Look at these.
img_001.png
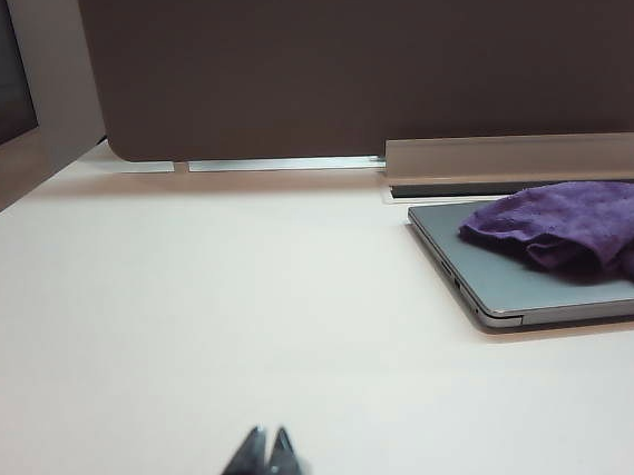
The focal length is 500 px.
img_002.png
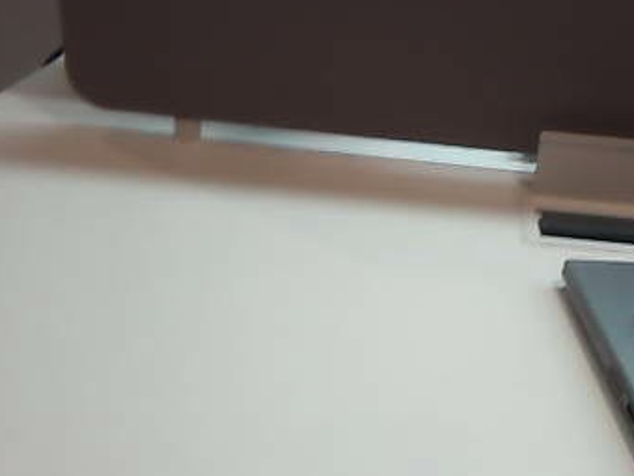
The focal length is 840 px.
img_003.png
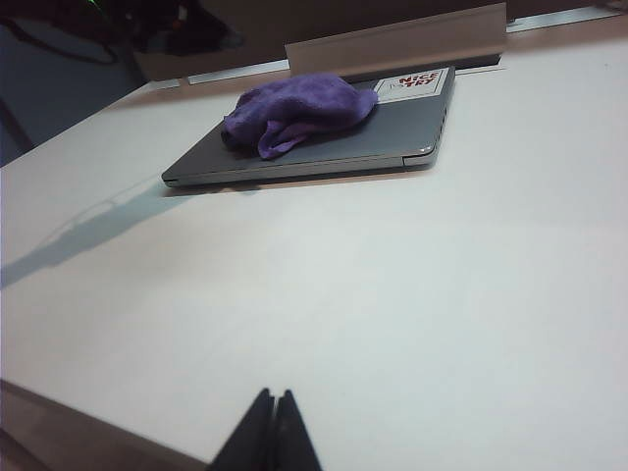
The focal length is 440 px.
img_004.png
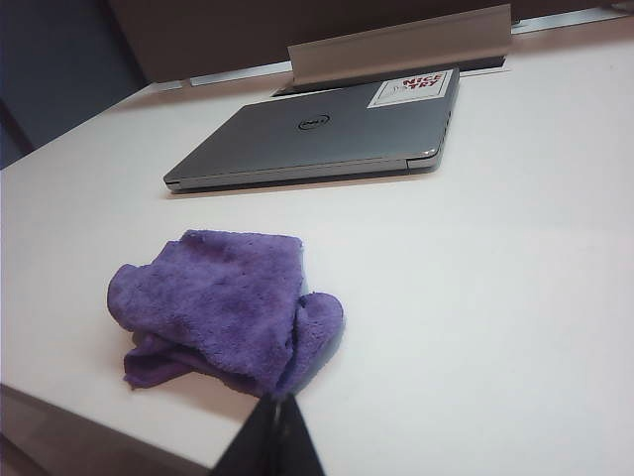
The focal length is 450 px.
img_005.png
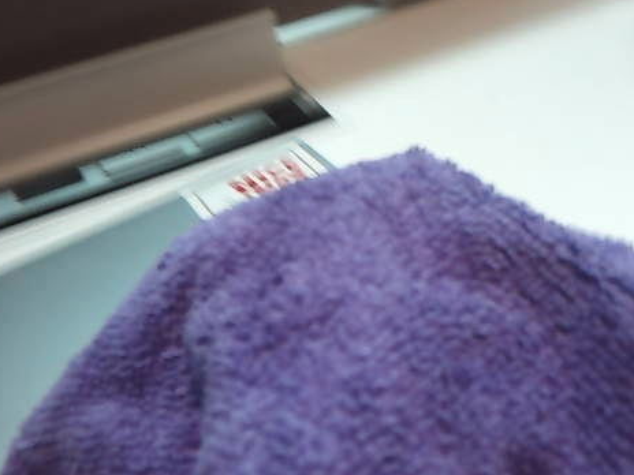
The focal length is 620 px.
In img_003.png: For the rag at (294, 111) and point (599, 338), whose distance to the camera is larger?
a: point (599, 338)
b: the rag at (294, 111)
b: the rag at (294, 111)
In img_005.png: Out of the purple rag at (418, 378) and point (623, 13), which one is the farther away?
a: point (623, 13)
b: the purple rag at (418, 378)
a: point (623, 13)
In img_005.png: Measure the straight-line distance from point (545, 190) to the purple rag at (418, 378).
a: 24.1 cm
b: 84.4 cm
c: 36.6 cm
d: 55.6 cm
c: 36.6 cm
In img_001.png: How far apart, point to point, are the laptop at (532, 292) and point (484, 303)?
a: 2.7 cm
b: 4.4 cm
b: 4.4 cm
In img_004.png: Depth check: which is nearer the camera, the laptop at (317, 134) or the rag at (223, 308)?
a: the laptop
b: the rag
b: the rag
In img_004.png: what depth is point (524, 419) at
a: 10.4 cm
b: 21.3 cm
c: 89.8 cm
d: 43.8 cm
b: 21.3 cm
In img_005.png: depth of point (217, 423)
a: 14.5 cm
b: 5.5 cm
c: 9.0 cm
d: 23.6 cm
c: 9.0 cm
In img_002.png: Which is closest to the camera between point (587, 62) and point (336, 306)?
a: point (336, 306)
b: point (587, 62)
a: point (336, 306)
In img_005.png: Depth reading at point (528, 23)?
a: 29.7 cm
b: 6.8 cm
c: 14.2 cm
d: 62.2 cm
d: 62.2 cm
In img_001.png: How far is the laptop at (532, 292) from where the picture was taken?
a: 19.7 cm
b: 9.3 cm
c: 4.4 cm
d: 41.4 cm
d: 41.4 cm
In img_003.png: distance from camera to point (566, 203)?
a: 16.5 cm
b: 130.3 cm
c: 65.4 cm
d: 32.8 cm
d: 32.8 cm
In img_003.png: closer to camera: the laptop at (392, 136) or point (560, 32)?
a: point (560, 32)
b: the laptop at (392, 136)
b: the laptop at (392, 136)
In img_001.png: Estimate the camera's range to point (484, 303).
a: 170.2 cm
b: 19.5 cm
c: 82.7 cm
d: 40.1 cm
d: 40.1 cm
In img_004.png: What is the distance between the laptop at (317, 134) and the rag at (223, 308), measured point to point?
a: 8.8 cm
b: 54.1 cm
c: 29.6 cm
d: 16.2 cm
c: 29.6 cm
